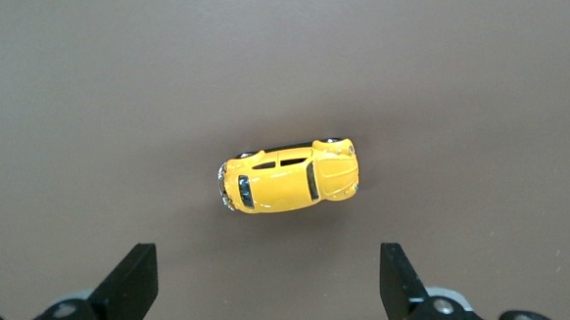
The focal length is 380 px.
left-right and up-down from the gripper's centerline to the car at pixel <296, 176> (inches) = 0.5 to the right, 0.1 up
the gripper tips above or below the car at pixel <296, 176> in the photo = below
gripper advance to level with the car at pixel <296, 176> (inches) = 4.4
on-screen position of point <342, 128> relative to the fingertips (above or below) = above
